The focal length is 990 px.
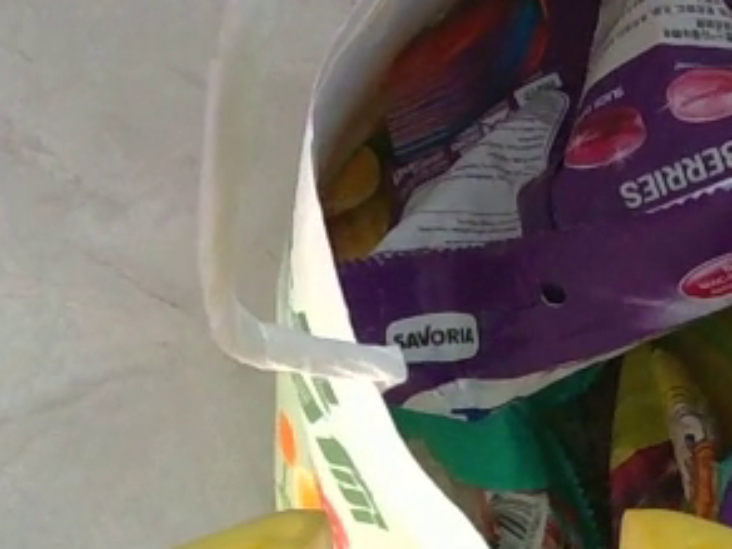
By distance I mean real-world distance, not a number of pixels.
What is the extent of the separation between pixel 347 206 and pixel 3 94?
0.178 metres

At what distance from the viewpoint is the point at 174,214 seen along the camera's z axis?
38.1 centimetres

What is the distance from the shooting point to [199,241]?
0.377 metres

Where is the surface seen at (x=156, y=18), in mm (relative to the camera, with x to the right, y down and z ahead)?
(-82, -101, 390)

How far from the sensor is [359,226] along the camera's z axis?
25.5 centimetres

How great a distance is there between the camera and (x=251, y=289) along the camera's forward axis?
38.5 cm

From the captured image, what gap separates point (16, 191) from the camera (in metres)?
0.368

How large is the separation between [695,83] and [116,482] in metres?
0.262

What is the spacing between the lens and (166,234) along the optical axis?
14.94 inches

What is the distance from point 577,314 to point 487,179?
0.138 feet

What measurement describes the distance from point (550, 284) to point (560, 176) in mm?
22

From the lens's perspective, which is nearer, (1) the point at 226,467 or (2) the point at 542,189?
(2) the point at 542,189

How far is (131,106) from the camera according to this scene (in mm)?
383

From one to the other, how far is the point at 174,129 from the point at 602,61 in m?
0.227

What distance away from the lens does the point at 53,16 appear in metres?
0.381

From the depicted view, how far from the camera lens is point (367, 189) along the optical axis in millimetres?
255

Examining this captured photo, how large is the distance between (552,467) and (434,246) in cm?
5.5

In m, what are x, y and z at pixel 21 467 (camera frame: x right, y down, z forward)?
(-0.117, 0.065, 0.356)

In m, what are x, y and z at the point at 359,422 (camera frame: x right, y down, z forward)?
(-0.001, 0.022, 0.149)
